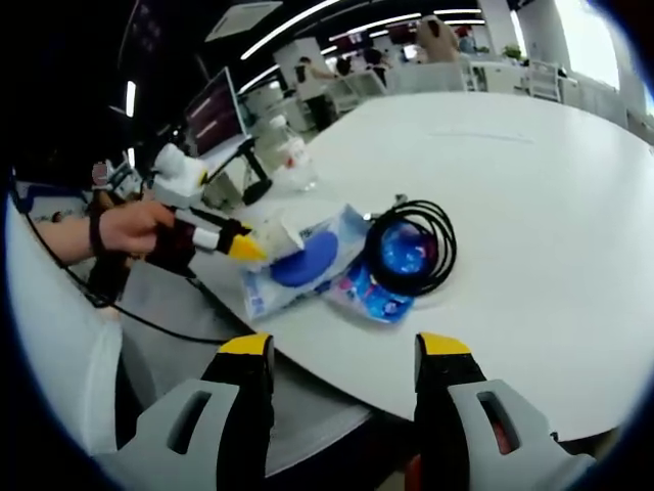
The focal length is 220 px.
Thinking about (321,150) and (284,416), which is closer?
(284,416)

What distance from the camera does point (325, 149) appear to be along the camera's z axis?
2.068 feet

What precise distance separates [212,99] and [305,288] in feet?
2.125

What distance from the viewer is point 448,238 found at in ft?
0.736

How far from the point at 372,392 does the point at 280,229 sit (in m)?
0.217

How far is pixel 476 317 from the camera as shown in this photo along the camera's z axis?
0.566 feet

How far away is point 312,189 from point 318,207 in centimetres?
7.8

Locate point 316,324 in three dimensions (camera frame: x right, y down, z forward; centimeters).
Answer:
(-2.3, 9.8, 23.8)

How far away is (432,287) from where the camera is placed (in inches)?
8.18

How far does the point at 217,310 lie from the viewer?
32.3cm

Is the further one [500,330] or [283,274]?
[283,274]

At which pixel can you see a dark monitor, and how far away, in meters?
[213,107], 0.507 meters

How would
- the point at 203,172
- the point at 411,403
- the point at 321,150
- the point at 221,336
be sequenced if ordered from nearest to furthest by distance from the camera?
the point at 411,403
the point at 203,172
the point at 221,336
the point at 321,150

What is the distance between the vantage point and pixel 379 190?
374 millimetres

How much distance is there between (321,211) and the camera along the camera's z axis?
0.395 metres

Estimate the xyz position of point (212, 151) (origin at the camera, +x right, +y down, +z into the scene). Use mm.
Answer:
(-438, -311, 628)

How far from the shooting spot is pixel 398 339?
193 mm

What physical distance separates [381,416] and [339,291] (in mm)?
139
